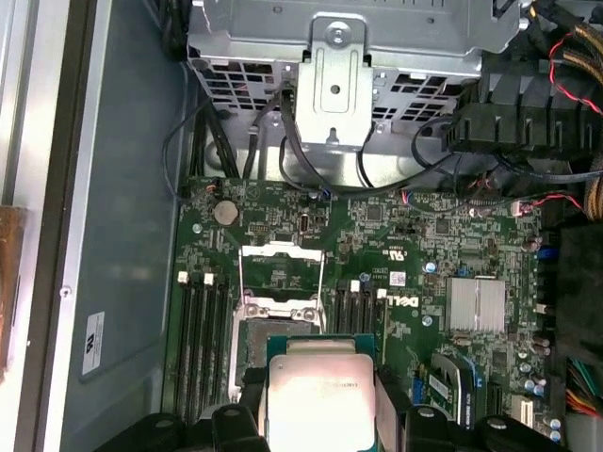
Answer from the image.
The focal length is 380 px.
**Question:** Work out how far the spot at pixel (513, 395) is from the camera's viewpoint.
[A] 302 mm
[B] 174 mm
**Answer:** A

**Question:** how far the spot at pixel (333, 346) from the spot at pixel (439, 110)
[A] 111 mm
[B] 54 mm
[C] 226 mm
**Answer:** C

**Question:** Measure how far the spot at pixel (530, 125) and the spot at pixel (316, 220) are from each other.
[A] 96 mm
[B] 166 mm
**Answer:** B

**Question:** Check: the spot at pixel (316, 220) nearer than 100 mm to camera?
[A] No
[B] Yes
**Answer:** A

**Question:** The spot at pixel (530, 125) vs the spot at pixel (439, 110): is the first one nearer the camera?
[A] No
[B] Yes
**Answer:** B

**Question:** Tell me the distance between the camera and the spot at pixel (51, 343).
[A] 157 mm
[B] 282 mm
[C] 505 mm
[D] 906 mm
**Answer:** A

